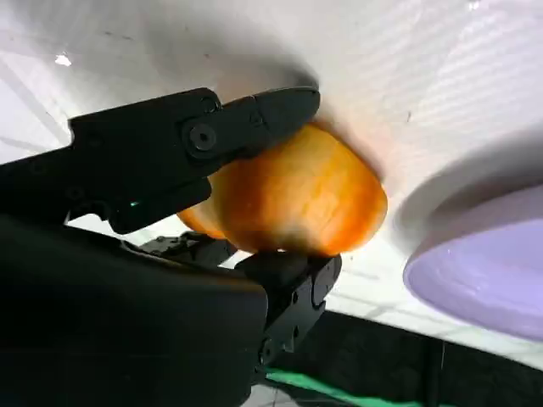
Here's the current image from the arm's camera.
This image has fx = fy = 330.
**Estimate depth: the point located at (293, 198). Report lengths in cm. Just the number.**
11.2

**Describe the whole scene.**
A black robotic gripper holds a rounded, glossy orange-and-brown object over a whitish surface. Part of a pale purple, round-rimmed item is visible at the right edge. A dark area with a green strip runs along the bottom.

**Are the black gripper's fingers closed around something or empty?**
Closed around something

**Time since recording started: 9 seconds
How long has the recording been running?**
The recording has been running for 9 seconds.

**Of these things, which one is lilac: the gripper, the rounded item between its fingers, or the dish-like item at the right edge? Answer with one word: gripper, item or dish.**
Dish

